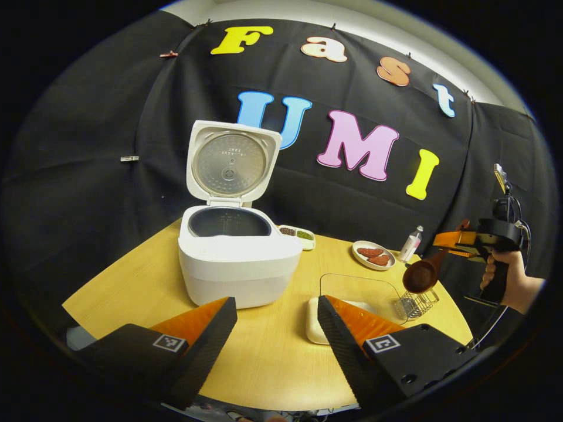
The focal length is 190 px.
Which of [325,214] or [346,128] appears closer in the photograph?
[346,128]

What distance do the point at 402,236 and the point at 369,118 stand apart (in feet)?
2.361

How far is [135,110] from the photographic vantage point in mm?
575

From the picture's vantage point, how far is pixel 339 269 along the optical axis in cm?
60.1

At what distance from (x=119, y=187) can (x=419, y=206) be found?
1561mm

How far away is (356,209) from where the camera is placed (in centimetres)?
85.9

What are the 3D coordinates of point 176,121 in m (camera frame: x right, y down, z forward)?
(-0.516, -0.511, 0.727)

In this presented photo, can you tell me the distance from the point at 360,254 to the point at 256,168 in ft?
1.863

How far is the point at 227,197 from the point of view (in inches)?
20.70

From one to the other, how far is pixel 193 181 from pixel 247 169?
0.152 metres

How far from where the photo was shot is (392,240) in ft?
2.941

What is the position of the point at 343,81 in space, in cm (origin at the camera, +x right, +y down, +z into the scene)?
(29.7, -69.2, 64.2)

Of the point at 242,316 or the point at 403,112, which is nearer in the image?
the point at 242,316

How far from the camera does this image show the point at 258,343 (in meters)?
0.273

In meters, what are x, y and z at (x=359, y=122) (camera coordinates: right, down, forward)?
(0.357, -0.460, 0.715)

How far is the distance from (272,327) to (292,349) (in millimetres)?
73

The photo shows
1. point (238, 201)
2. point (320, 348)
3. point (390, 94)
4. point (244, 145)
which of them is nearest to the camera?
point (320, 348)

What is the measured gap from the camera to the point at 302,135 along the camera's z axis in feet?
2.506

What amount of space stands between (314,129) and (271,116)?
0.204 metres

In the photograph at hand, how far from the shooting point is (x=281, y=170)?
0.819m

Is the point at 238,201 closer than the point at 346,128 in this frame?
Yes

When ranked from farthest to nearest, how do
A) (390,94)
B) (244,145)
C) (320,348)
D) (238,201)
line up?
(390,94), (238,201), (244,145), (320,348)

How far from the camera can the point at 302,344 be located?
0.283m
